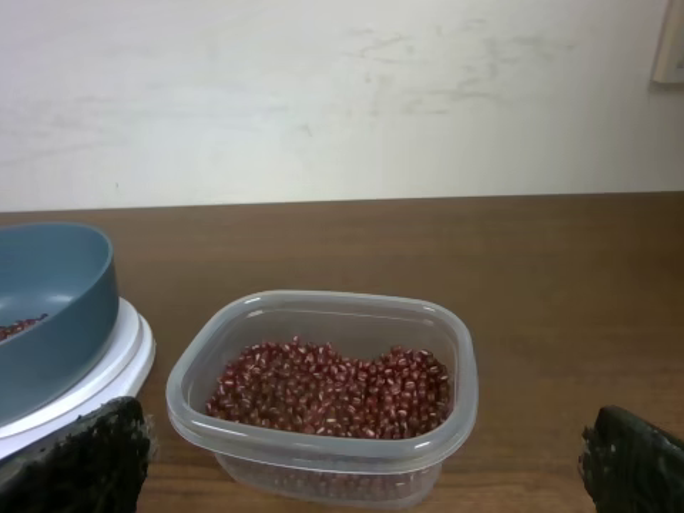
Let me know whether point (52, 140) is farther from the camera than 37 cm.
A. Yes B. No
A
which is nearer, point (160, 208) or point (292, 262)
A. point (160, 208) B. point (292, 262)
B
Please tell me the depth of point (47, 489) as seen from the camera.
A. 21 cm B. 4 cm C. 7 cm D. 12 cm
C
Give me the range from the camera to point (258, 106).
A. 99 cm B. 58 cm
B
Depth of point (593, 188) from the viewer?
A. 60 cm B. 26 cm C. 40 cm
A
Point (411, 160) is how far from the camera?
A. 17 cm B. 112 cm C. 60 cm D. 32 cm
C
